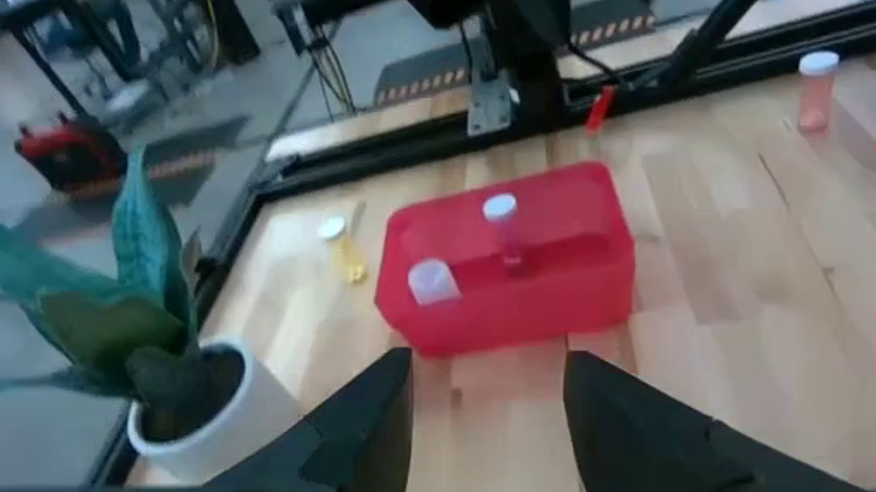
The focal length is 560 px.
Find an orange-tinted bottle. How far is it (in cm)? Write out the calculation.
Pixel: (814, 85)
Endpoints: (819, 52), (819, 131)
Size in the image = 131 − 52 = 79 px
Real size ≈ 6.4 cm
Depth = focal length × real size / size in the image = 560 × 6.4 / 79 = 45.4 cm
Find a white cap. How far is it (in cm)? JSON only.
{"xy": [333, 227], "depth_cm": 52.6}
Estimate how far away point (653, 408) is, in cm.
7.8
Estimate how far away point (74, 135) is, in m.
3.094
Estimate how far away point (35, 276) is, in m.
0.348
